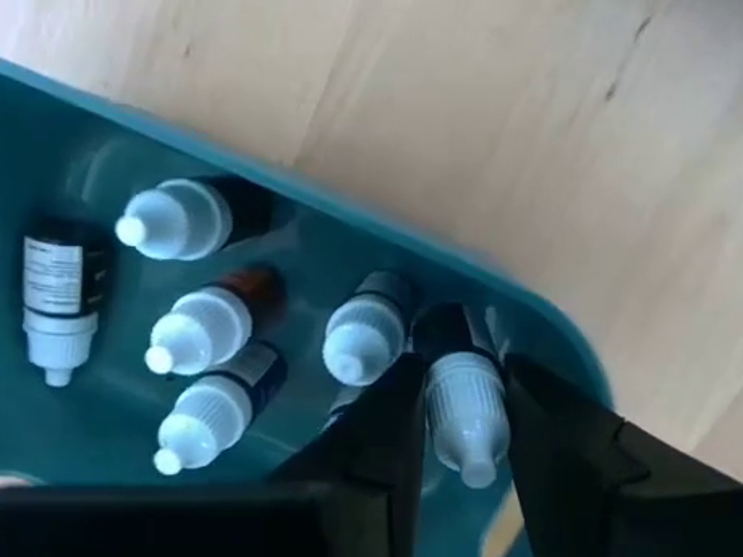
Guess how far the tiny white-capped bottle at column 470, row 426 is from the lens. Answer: The camera is 9.0 centimeters from the tiny white-capped bottle at column 470, row 426.
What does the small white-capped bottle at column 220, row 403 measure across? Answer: Roughly 1.7 centimeters.
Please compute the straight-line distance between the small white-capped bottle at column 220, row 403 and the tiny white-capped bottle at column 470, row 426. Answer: Around 6.4 centimeters, point to point.
